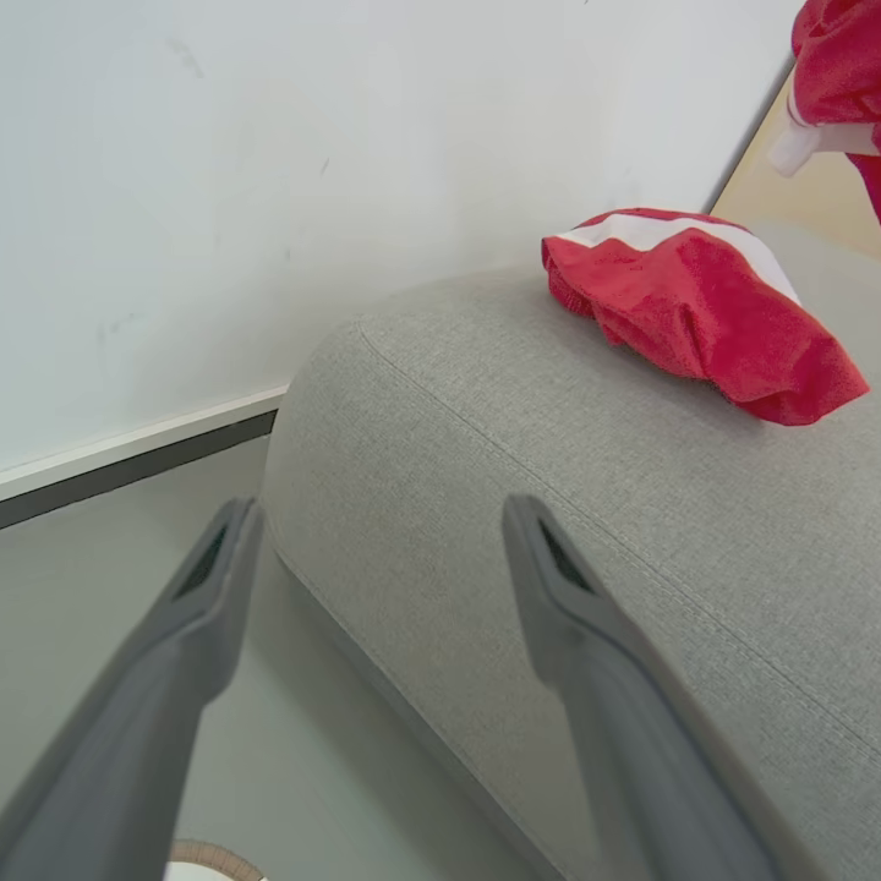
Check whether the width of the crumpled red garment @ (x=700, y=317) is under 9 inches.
Yes
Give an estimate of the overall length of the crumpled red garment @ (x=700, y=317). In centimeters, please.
I'd say 22.8 centimeters.
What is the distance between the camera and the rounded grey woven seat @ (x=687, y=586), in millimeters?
Looks like 326 millimeters.
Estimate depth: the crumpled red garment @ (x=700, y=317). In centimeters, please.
Approximately 37.3 centimeters.
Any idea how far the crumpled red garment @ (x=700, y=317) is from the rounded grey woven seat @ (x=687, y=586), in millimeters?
Somewhere around 170 millimeters.
